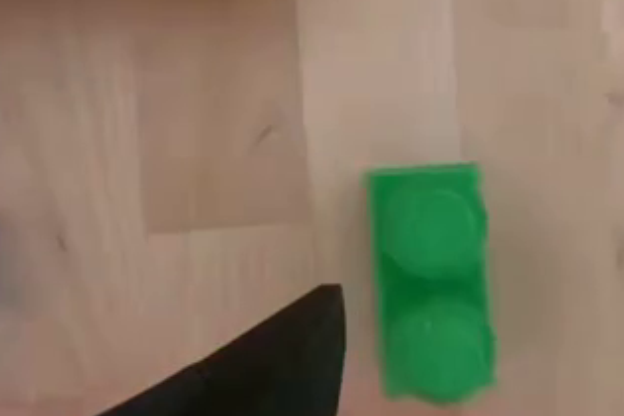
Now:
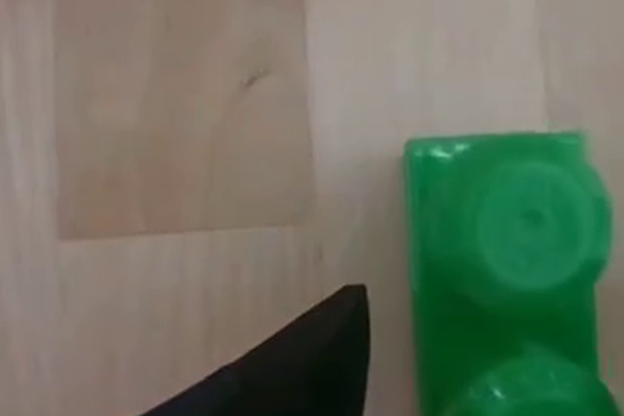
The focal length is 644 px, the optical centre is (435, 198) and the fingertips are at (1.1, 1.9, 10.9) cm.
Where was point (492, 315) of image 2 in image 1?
[418, 277]
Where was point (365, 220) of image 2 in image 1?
[344, 220]
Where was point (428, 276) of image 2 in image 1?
[382, 255]
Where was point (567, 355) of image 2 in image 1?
[463, 301]
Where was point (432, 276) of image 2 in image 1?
[384, 255]
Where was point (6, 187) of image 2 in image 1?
[111, 202]
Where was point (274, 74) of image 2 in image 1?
[280, 125]
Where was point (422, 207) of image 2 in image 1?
[378, 214]
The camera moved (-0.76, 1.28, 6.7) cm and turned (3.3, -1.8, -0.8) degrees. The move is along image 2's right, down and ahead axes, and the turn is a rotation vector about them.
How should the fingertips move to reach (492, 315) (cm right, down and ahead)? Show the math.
Match in image 1: (418, 277)
Lens distortion: small
With the camera's turn undone = (418, 277) rotated by (-3.3, 1.8, 0.8) degrees = (437, 315)
Parallax in x = 437 − 492 = -55 px
Pixels from centre = 437 − 435 = 2 px
Depth = (focal length × move right − pixels from centre × move ahead) ÷ parallax = (644 × (-0.76) − 2 × 6.7) ÷ (-55) = (-489.44 − 13.4) ÷ (-55) = -502.84 ÷ (-55) = 9.1 cm
Right of the camera = (x − centre x) × depth ÷ focal length = (492 − 435) × 9.1 ÷ 644 = 0.8 cm
Down from the camera = (y − centre y) × depth ÷ focal length = (315 − 198) × 9.1 ÷ 644 = 1.7 cm
Offset = (right, down, depth) − fingertips = (0.8, 1.7, 9.1) − (1.1, 1.9, 10.9) = (-0.3, -0.2, -1.8) cm
Would the fingertips close on that exact spot? yes
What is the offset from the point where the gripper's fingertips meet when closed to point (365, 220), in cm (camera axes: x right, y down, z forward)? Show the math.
Match in image 1: (344, 220)
Lens distortion: small
With the camera's turn undone = (344, 220) rotated by (-3.3, 1.8, 0.8) degrees = (364, 256)
Parallax in y = 256 − 220 = 36 px
Pixels from centre = 256 − 198 = 58 px
Depth = (focal length × move down − pixels from centre × move ahead) ÷ parallax = (644 × 1.28 − 58 × 6.7) ÷ 36 = (824.32 − 388.6) ÷ 36 = 435.72 ÷ 36 = 12.1 cm
Right of the camera = (x − centre x) × depth ÷ focal length = (365 − 435) × 12.1 ÷ 644 = -1.3 cm
Down from the camera = (y − centre y) × depth ÷ focal length = (220 − 198) × 12.1 ÷ 644 = 0.4 cm
Offset = (right, down, depth) − fingertips = (-1.3, 0.4, 12.1) − (1.1, 1.9, 10.9) = (-2.4, -1.5, 1.2) cm
Would the fingertips close on that exact spot? no
